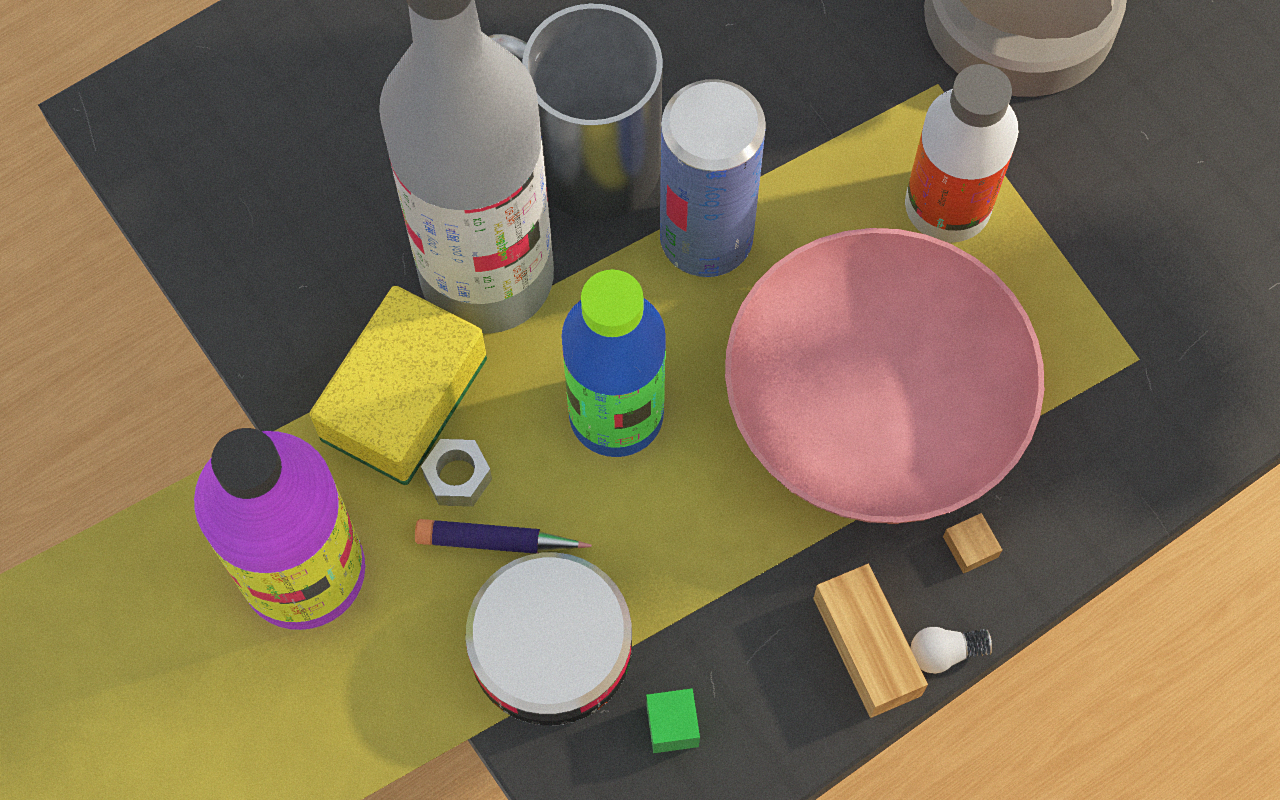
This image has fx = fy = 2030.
sensor-to-can @ [710, 176] distance:
40 in
depth of pixel [558, 56]:
44 in
distance the sponge @ [399, 385] to pixel [1153, 665]:
37 in
